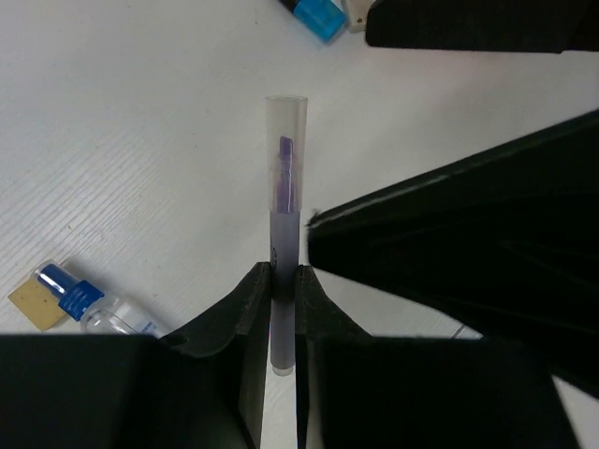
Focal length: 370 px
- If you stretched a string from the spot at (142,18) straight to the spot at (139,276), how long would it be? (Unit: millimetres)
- They're about 184 millimetres apart.
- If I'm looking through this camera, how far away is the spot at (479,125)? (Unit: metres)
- Roughly 0.306 metres from the viewpoint.
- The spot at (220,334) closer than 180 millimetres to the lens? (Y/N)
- Y.
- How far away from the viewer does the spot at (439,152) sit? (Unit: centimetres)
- Estimated at 29.9 centimetres.
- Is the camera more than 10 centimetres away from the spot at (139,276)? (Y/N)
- Y.
